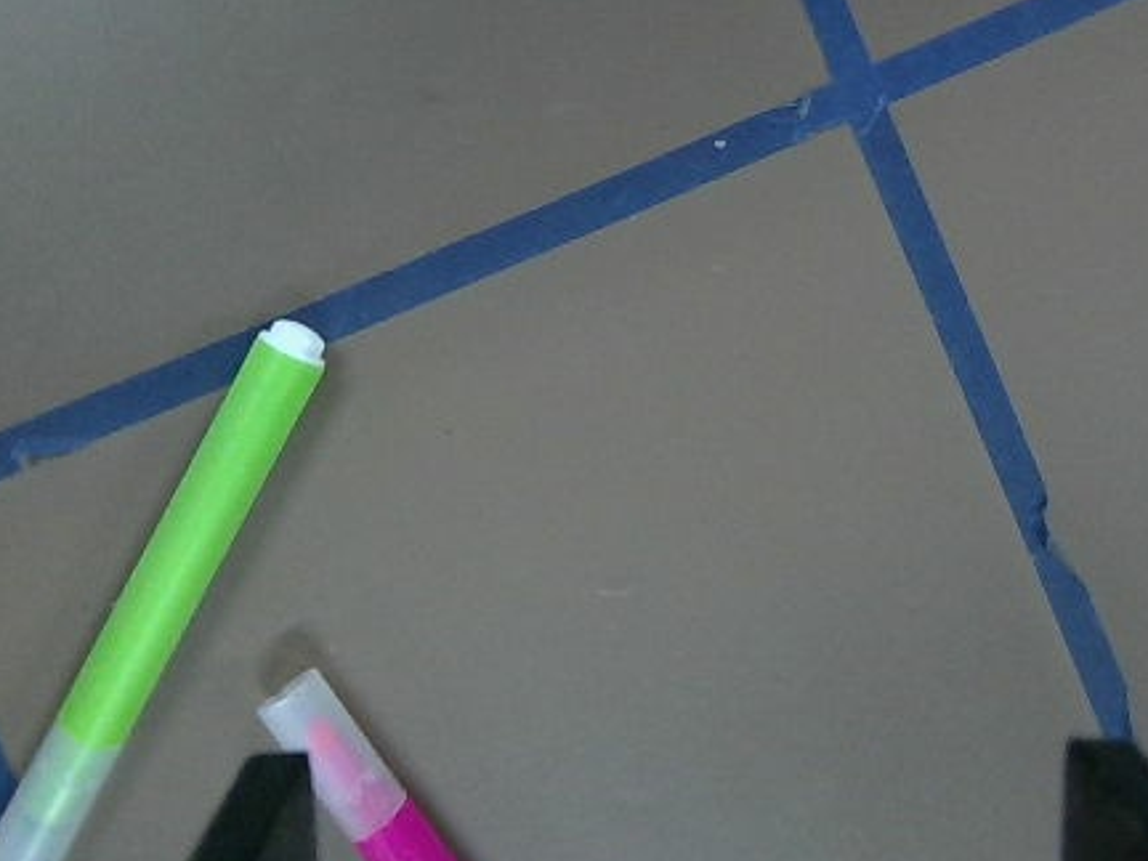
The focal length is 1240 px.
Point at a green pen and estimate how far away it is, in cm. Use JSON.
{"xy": [275, 383], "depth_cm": 26.2}
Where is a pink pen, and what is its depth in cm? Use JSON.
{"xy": [386, 825], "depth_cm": 26.8}
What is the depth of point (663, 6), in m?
0.28
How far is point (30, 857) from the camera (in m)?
0.26
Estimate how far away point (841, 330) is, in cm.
28.7
